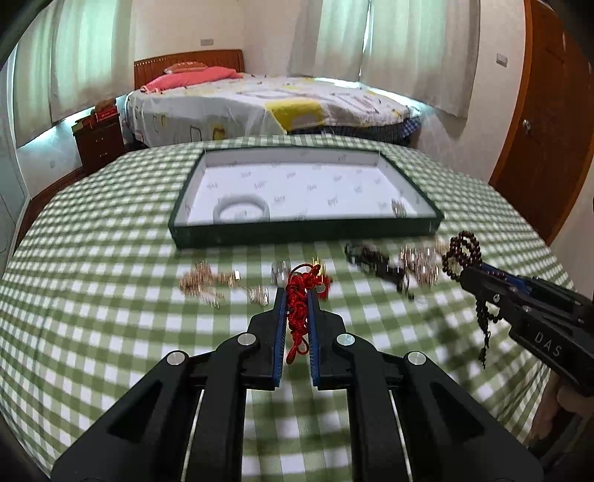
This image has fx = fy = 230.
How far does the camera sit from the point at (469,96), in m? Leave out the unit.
1.026
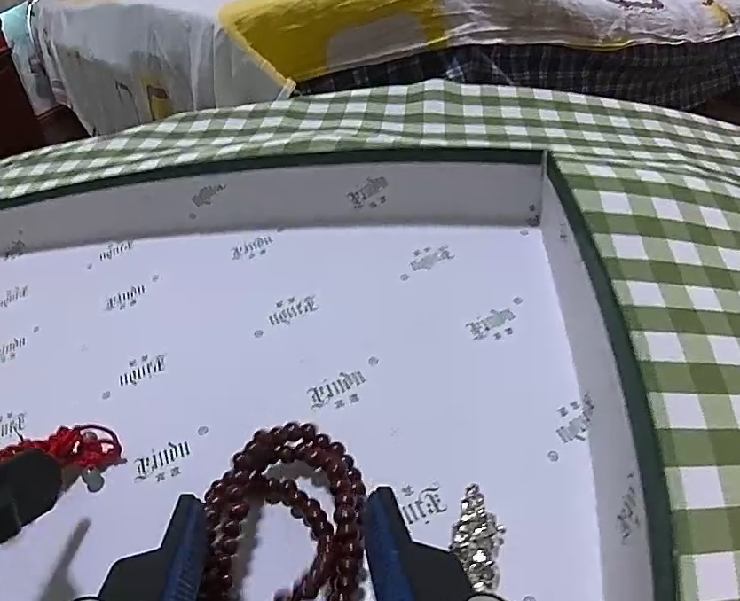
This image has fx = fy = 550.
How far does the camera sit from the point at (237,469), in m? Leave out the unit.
0.137
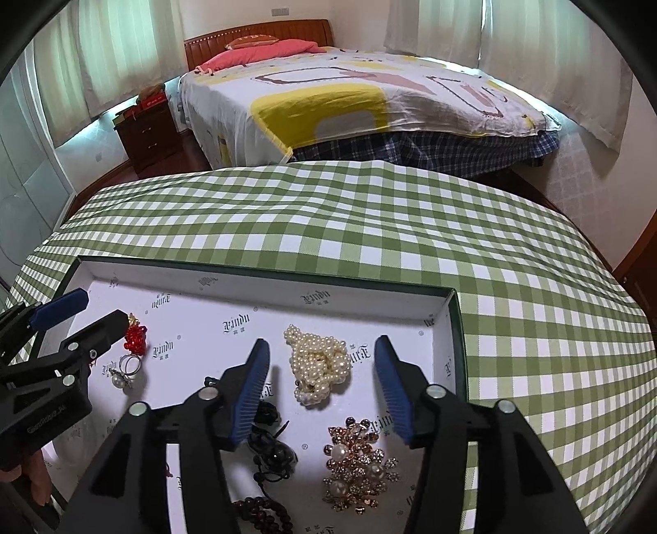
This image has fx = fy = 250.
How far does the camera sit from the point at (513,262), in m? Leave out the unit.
0.172
